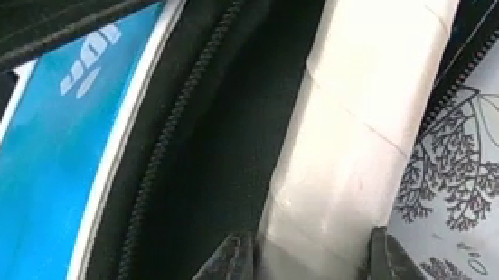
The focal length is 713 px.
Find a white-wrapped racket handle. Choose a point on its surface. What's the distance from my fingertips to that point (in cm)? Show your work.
Where the fingertips would meet: at (314, 253), depth ≈ 14.9 cm
White-wrapped racket handle: at (374, 82), depth ≈ 14.0 cm
Ahead = object depth - fingertip depth = 14.0 - 14.9 = -0.9 cm
Right of the fingertips ≈ 1.2 cm
Down from the fingertips ≈ -3.5 cm
Straight-line distance = √(ahead² + right² + down²) = √((-0.9)² + 1.2² + (-3.5)²) = 3.8 cm
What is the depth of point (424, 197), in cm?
20.7
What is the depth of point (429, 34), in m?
0.138
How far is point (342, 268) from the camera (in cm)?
14.6
